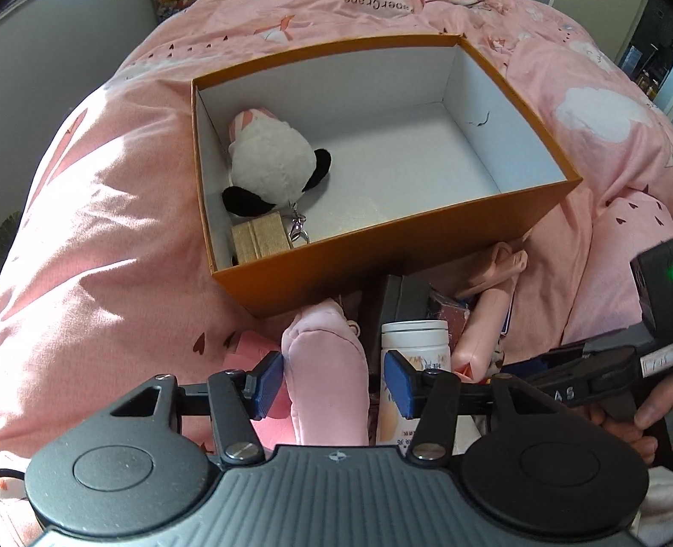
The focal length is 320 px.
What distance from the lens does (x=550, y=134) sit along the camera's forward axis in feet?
0.715

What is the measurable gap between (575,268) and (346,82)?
318 millimetres

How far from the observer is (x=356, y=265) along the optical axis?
0.233 m

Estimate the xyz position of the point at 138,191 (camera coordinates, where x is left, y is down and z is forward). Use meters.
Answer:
(0.156, -0.066, 0.211)

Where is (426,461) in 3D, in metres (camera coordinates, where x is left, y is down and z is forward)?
(-0.019, 0.039, 0.056)

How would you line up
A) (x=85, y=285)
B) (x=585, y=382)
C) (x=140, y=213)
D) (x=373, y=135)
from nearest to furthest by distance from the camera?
(x=585, y=382) → (x=85, y=285) → (x=140, y=213) → (x=373, y=135)

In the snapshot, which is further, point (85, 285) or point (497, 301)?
point (497, 301)

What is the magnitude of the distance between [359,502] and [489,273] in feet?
0.801

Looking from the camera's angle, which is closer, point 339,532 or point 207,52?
point 339,532

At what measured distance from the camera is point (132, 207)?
20.1 centimetres

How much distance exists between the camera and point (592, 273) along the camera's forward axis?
0.244 m

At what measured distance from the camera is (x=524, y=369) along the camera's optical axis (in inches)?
8.51

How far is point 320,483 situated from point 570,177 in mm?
288

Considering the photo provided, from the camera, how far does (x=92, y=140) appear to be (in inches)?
9.08

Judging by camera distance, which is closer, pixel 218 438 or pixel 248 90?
pixel 218 438

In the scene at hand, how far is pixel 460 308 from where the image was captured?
21.0cm

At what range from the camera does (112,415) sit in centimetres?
6.3

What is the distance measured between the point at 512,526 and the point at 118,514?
0.070 meters

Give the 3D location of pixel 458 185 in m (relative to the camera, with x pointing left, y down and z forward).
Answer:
(-0.136, -0.099, 0.328)

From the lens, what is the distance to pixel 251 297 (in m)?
0.229

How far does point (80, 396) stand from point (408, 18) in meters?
0.776

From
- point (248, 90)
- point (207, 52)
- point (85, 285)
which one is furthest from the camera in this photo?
point (207, 52)

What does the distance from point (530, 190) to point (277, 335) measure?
0.783 ft
